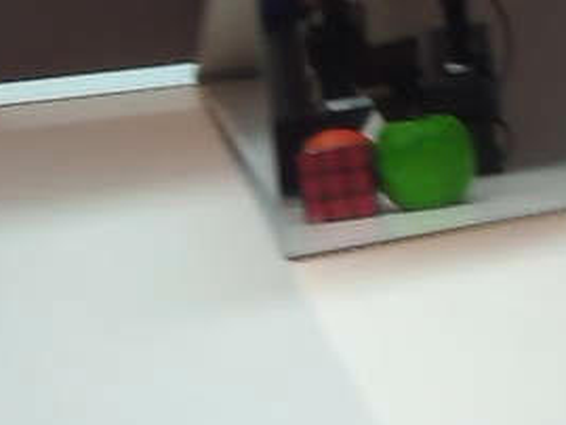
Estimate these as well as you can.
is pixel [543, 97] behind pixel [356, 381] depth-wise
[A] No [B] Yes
B

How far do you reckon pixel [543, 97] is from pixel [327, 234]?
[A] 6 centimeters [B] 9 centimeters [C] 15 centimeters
C

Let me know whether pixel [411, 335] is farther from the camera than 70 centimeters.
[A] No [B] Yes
A

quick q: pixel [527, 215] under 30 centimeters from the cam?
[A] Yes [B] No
B

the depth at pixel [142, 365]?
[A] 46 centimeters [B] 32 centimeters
A

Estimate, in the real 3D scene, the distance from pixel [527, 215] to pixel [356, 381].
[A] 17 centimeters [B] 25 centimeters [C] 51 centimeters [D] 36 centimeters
A

